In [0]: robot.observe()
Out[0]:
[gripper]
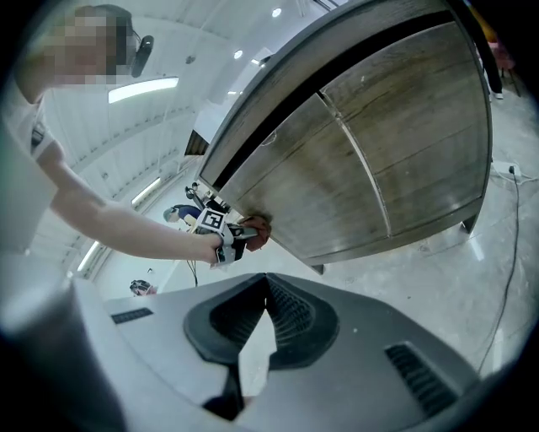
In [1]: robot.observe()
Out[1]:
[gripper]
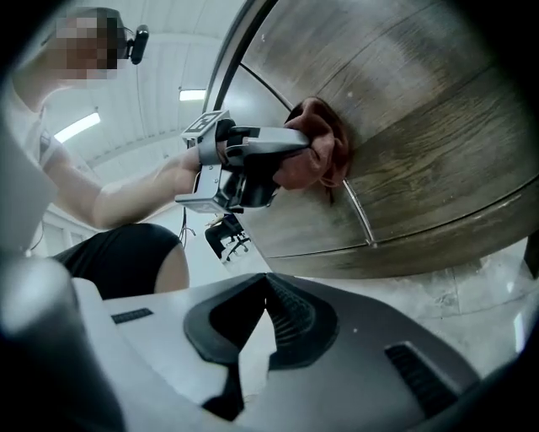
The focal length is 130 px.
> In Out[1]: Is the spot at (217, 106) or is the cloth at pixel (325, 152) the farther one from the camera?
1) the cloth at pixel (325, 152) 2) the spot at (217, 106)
2)
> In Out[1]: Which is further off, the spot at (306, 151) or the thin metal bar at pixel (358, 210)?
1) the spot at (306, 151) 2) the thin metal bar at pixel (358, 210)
2)
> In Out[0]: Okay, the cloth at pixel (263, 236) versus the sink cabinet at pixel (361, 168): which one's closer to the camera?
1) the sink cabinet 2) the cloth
1)
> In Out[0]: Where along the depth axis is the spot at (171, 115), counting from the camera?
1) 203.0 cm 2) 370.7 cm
1)
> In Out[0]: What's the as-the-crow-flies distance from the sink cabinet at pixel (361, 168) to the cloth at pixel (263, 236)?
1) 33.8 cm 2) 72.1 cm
1)
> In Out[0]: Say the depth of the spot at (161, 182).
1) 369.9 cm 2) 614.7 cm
1)
